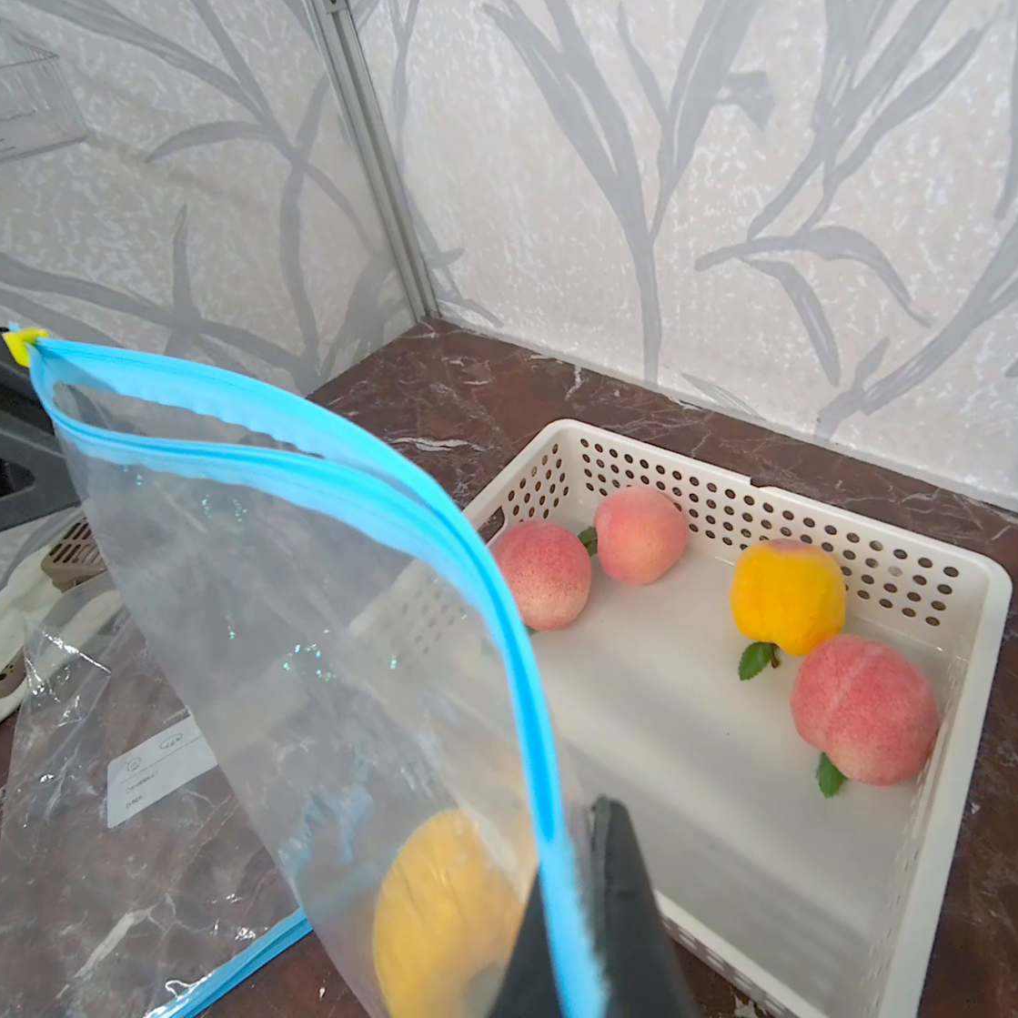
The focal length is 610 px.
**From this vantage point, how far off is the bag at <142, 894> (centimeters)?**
38.0 centimeters

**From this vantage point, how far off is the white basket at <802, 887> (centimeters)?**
33.5 centimeters

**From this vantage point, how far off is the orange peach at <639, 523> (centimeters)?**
45.5 centimeters

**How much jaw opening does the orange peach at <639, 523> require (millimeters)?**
71 millimeters

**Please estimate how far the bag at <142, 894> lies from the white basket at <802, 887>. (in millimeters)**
398 millimeters

